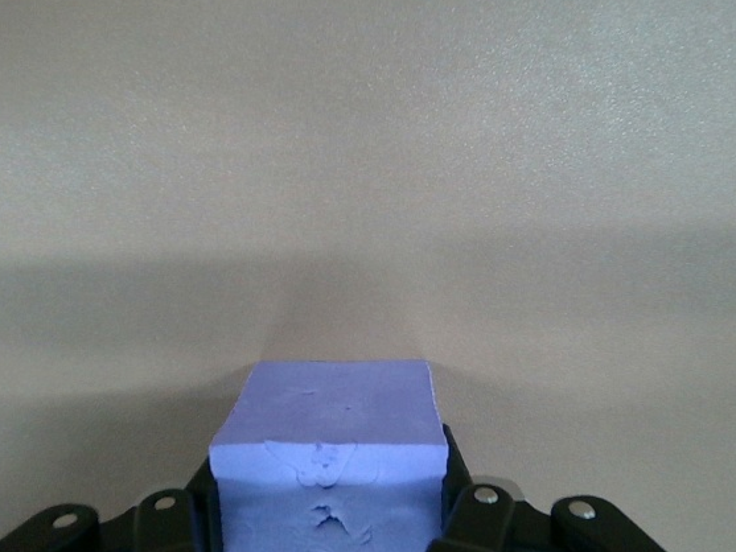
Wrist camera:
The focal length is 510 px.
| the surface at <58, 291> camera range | 17 centimetres |
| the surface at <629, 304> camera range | 18 centimetres |
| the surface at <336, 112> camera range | 16 centimetres |
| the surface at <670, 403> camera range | 18 centimetres |
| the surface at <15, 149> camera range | 17 centimetres |
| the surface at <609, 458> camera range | 19 centimetres |
